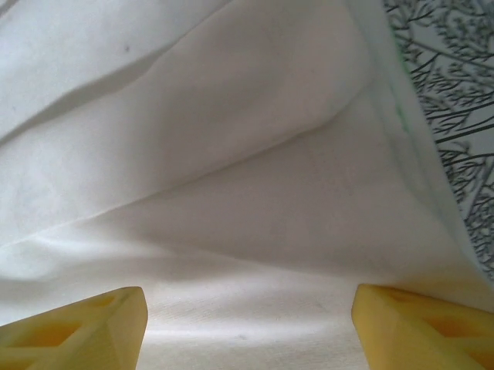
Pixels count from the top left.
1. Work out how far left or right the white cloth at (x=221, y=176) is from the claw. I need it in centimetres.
left: 1.0
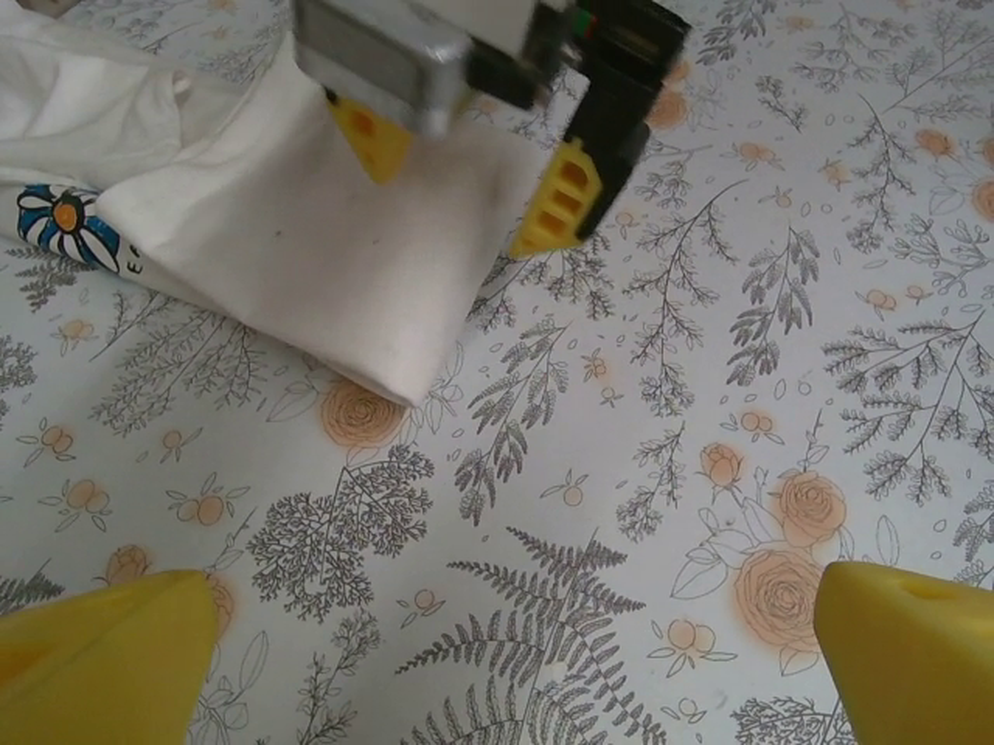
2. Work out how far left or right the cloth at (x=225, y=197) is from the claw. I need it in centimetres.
left: 14.1
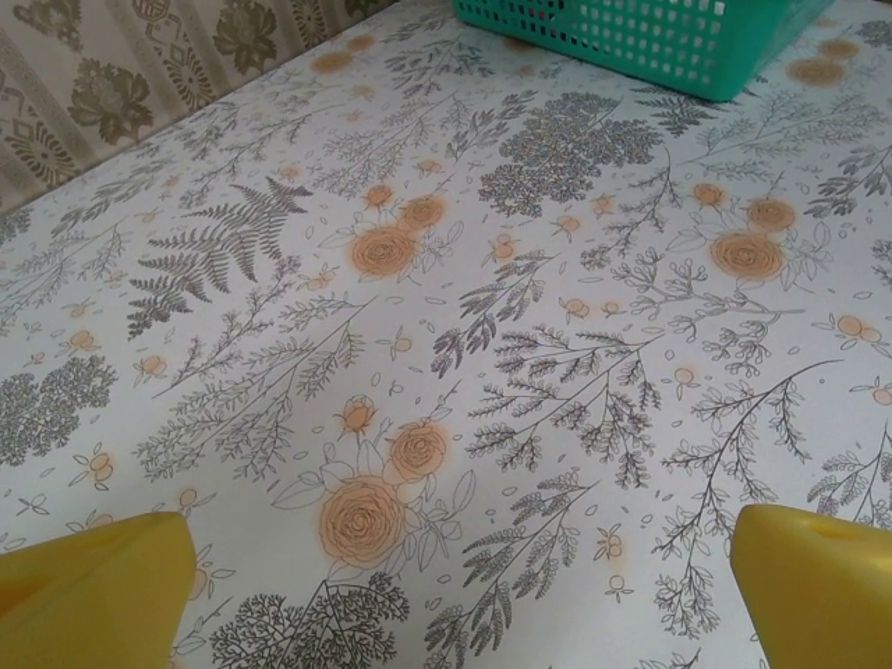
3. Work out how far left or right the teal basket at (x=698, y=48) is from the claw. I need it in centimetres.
right: 17.7
